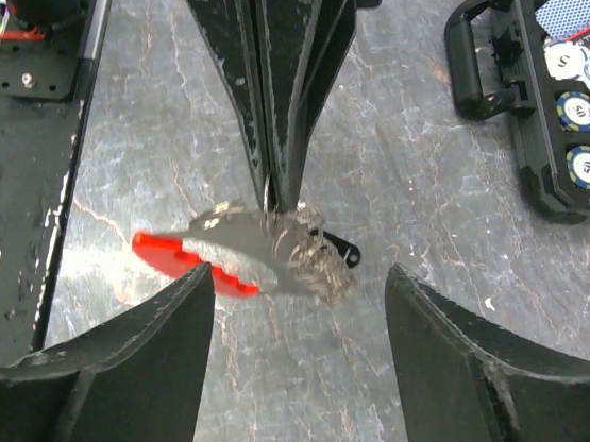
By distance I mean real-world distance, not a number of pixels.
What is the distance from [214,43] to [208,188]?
27.2 centimetres

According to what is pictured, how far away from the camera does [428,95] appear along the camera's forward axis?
0.449 m

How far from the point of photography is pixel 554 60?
1.340 feet

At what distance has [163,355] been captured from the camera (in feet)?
0.312

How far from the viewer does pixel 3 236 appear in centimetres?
36.7

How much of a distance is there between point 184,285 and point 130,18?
16.38 inches

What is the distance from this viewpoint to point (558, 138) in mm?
376

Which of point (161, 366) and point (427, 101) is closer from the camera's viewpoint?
point (161, 366)

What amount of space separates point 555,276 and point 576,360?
366mm

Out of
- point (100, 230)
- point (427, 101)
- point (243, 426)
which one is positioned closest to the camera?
point (243, 426)

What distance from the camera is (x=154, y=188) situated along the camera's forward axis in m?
0.392

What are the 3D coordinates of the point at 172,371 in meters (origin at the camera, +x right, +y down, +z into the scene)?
(-0.027, 0.033, 0.102)

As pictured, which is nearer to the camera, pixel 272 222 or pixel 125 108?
pixel 272 222

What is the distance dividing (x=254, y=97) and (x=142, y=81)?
1.085 feet

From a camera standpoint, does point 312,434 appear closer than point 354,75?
Yes

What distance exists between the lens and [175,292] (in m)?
0.116

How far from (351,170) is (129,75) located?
22.5 cm

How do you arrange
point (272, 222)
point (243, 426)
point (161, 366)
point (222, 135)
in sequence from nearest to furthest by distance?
1. point (161, 366)
2. point (272, 222)
3. point (243, 426)
4. point (222, 135)

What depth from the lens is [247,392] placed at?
34.1 centimetres

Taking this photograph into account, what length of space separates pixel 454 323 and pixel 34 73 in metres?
0.438

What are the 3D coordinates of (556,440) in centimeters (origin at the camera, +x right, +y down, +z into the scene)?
(3.1, 2.6, 5.4)

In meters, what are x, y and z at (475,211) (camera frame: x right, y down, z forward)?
(0.162, -0.008, 0.409)

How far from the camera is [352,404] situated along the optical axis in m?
0.344
